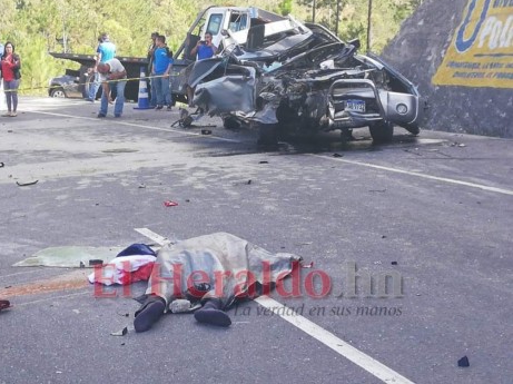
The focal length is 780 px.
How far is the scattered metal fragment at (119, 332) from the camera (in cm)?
435.5
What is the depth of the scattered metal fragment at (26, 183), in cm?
915.6
